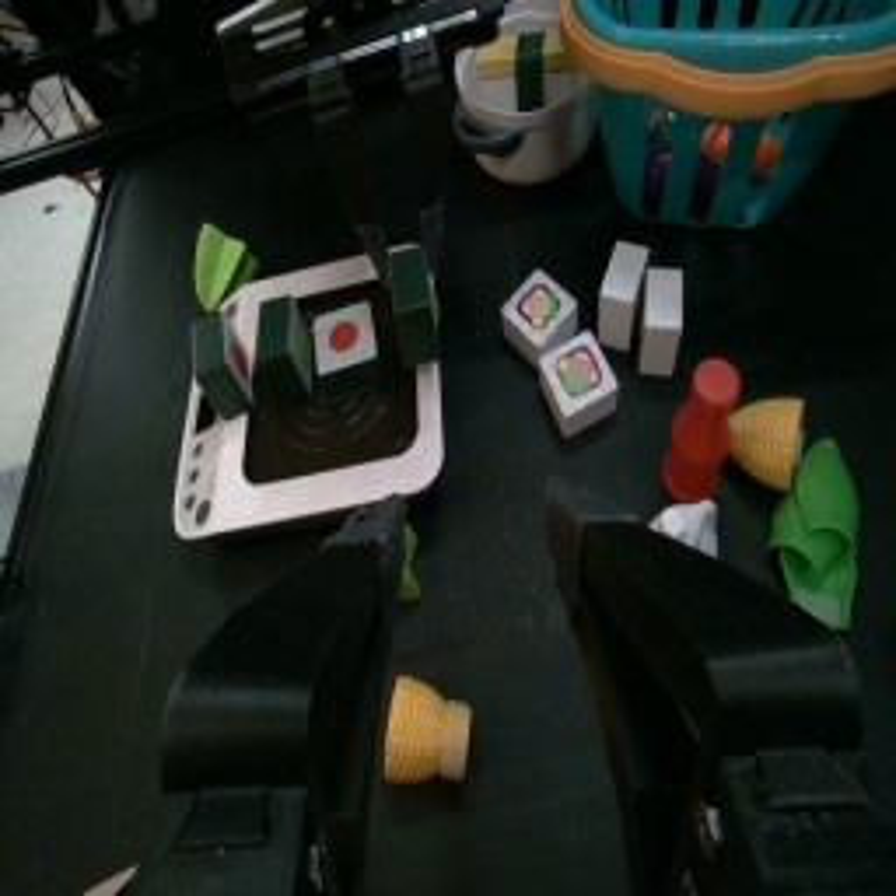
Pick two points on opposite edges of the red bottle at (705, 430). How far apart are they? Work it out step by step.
Real size: about 2.7 cm
Opposite edges: (673, 423), (727, 436)
Size in the image = sqrt((727 - 673)^2 + (436 - 423)^2) = 56 px
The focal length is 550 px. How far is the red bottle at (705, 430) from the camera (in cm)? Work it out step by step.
Depth = focal length * real size / size in the image = 550 * 2.7 / 56 = 26.5 cm
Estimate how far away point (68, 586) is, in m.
0.373
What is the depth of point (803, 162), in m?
0.345
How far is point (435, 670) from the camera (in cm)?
30.3
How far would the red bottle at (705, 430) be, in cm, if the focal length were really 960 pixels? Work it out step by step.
Depth = focal length * real size / size in the image = 960 * 2.7 / 56 = 46.3 cm
